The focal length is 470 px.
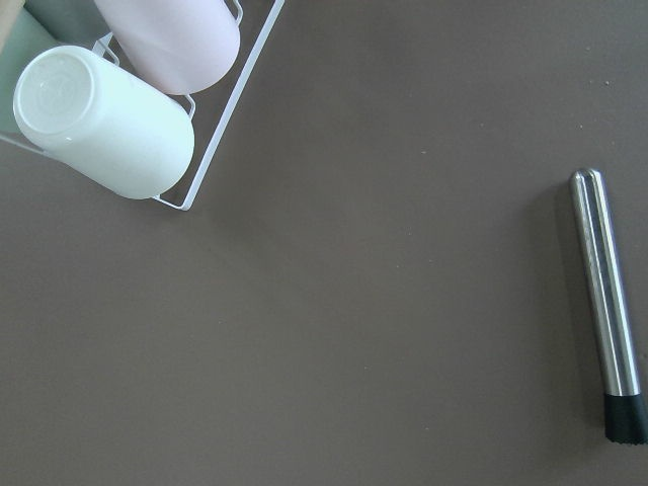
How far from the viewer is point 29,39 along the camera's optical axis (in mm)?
286

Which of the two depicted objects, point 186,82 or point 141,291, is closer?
point 186,82

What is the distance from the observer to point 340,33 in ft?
1.295

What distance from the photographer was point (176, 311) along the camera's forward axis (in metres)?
0.396

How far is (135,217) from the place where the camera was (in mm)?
402

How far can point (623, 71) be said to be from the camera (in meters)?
0.376

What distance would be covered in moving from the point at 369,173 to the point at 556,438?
0.257 meters

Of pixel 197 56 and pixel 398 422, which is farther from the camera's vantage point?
pixel 398 422

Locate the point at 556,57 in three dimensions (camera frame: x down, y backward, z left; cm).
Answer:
(-15.3, -38.0, -18.8)

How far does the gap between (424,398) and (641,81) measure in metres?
0.307

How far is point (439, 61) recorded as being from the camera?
38.8 centimetres

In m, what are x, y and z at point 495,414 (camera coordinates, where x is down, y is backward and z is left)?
(0.134, -0.372, -0.135)

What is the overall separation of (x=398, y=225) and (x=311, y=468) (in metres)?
0.210

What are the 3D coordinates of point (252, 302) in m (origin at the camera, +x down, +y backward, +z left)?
(0.047, -0.392, 0.060)

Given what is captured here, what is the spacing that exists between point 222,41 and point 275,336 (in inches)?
8.87

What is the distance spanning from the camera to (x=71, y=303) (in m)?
0.404

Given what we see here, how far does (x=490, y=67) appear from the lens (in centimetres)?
38.4

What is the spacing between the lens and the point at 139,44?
0.271 m

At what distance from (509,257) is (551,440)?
14.7 centimetres

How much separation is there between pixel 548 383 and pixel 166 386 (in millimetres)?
309
